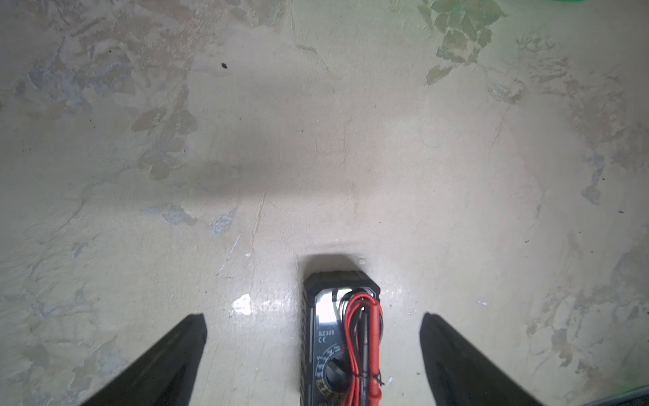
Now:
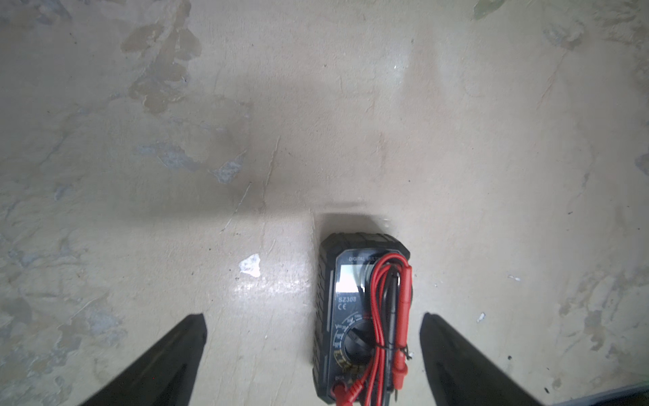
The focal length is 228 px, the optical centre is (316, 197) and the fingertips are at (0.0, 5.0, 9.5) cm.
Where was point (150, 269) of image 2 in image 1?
[154, 313]
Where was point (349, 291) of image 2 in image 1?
[328, 325]
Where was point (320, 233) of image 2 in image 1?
[303, 273]
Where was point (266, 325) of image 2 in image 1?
[257, 358]
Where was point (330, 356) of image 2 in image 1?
[313, 385]
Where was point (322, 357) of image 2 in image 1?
[306, 386]
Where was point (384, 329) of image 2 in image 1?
[358, 359]
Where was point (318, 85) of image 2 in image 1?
[297, 147]
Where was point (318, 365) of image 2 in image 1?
[303, 393]
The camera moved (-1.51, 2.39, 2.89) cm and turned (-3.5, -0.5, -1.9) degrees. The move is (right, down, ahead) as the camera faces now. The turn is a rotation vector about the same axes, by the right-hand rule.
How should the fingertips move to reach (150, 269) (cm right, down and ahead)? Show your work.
Same point in image 1: (154, 313)
Lens distortion: small, but non-square pixels can throw off triangulation
Estimated depth ≈ 16.0 cm
Right of the camera ≈ -11.6 cm
Down from the camera ≈ 4.7 cm
Offset = (right, down, depth) − fingertips = (-11.6, 4.7, 16.0) − (0.0, 5.0, 9.5) = (-11.6, -0.3, 6.5) cm
Between the fingers? no
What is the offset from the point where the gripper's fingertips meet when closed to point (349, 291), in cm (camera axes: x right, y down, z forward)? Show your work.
Same point in image 1: (328, 325)
Lens distortion: small
Corrected for the turn = (328, 325) rotated by (3.5, 0.5, 1.9) degrees = (326, 308)
Shift in x = 326 − 349 = -23 px
Pixels from centre = 326 − 316 = 10 px
Depth = (focal length × move right − pixels from centre × move ahead) ÷ shift = (228 × (-1.51) − 10 × 2.89) ÷ (-23) = (-344.28 − 28.9) ÷ (-23) = -373.18 ÷ (-23) = 16.2 cm
Right of the camera ≈ 2.4 cm
Down from the camera ≈ 6.3 cm
Offset = (right, down, depth) − fingertips = (2.4, 6.3, 16.2) − (0.0, 5.0, 9.5) = (2.4, 1.3, 6.7) cm
Between the fingers? no
